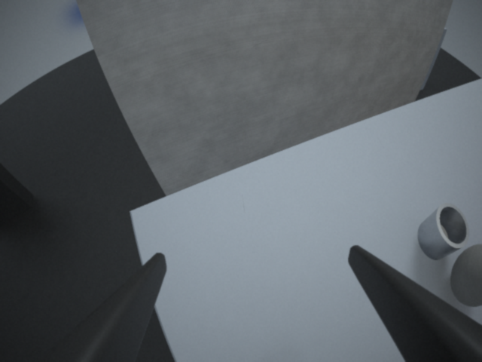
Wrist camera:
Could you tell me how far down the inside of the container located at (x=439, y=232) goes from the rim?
2.7 cm
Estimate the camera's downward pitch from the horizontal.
55 deg
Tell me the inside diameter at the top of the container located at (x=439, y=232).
3.5 cm
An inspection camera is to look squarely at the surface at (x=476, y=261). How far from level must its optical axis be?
37 deg
